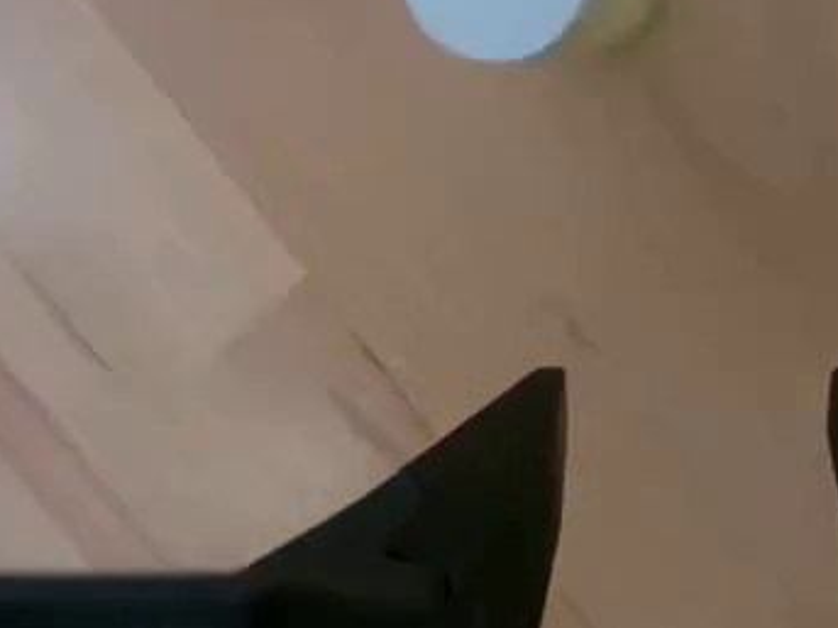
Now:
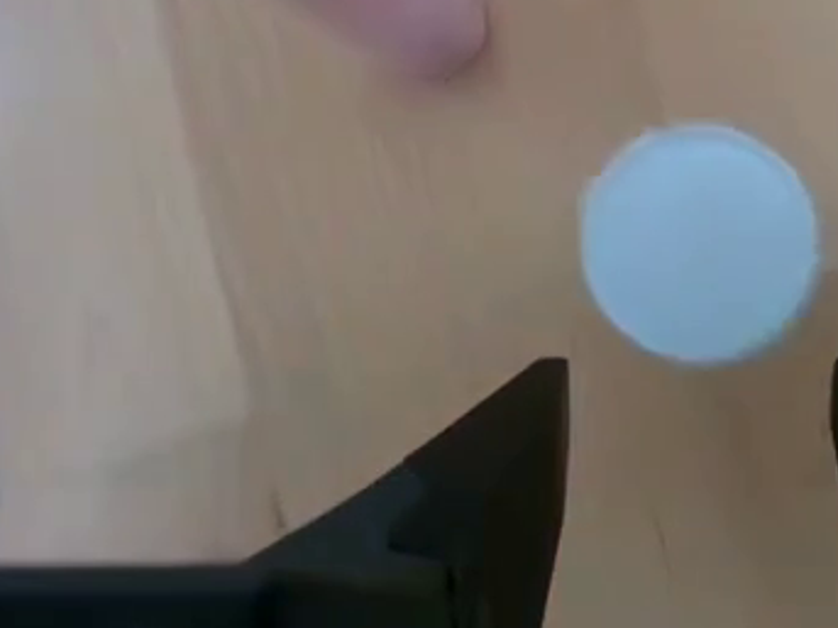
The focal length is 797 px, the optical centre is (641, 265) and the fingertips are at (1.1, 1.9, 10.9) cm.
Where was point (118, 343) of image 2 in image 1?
[182, 260]
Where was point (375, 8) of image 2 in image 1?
out of view
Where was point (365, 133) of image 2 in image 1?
[279, 5]
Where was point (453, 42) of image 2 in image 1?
out of view
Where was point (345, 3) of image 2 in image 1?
out of view
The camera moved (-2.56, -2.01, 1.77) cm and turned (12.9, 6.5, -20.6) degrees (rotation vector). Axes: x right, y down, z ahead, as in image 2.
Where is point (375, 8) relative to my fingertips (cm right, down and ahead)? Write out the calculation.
Same point in image 1: out of view, so can't triangulate
Depth ~ 11.7 cm
Right of the camera = (x - centre x) * depth / focal length = (375 - 641) * 11.7 / 797 = -3.9 cm
Down from the camera = (y - centre y) * depth / focal length = (8 - 265) * 11.7 / 797 = -3.8 cm
Offset = (right, down, depth) - fingertips = (-3.9, -3.8, 11.7) - (1.1, 1.9, 10.9) = (-5.0, -5.7, 0.8) cm
Between the fingers? no
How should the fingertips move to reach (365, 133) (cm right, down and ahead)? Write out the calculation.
Same point in image 1: (279, 5)
Lens distortion: small
With the camera's turn undone = (279, 5) rotated by (-12.9, -6.5, 20.6) degrees = (278, 58)
Disparity in x = 278 - 365 = -87 px
Pixels from centre = 278 - 641 = -363 px
Depth = (focal length * move right - pixels from centre * move ahead) / disparity = (797 * (-2.56) - (-363) * 1.77) / (-87) = (-2040.32 - (-642.51)) / (-87) = -1397.81 / (-87) = 16.1 cm
Right of the camera = (x - centre x) * depth / focal length = (365 - 641) * 16.1 / 797 = -5.6 cm
Down from the camera = (y - centre y) * depth / focal length = (133 - 265) * 16.1 / 797 = -2.7 cm
Offset = (right, down, depth) - fingertips = (-5.6, -2.7, 16.1) - (1.1, 1.9, 10.9) = (-6.7, -4.6, 5.2) cm
Between the fingers? no
